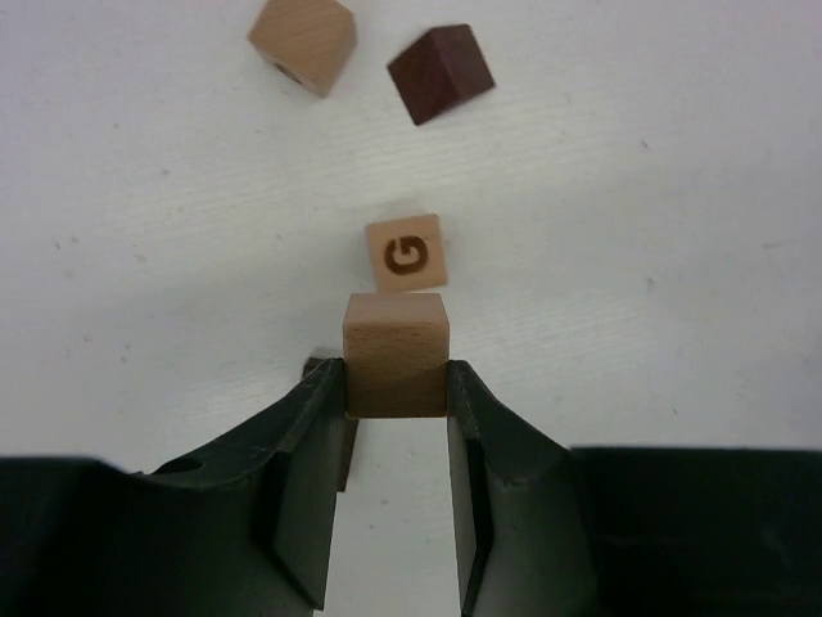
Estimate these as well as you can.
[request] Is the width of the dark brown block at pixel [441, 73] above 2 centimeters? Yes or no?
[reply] yes
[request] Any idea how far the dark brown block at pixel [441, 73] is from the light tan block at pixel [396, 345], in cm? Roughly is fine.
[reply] 13 centimeters
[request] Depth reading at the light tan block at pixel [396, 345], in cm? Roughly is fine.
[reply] 14 centimeters
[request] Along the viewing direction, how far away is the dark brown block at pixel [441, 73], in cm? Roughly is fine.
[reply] 21 centimeters
